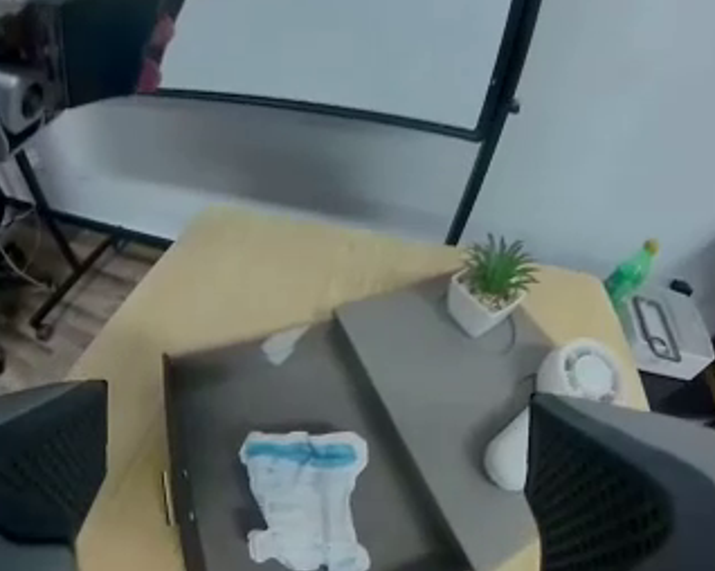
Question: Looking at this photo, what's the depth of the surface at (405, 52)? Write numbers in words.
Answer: forty-three centimetres

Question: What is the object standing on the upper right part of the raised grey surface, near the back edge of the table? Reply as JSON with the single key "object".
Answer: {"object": "small potted plant"}

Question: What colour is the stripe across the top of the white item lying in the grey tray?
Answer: Light blue

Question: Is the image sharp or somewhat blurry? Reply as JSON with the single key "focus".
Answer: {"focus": "somewhat blurry"}

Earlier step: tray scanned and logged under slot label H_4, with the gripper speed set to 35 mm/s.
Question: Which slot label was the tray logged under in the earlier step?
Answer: The tray was logged under slot label H_4.

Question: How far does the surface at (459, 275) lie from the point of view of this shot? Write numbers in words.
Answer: thirty centimetres

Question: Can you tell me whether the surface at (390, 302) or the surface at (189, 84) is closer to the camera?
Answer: the surface at (390, 302)

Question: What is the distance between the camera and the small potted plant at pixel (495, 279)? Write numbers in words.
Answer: twenty-eight centimetres

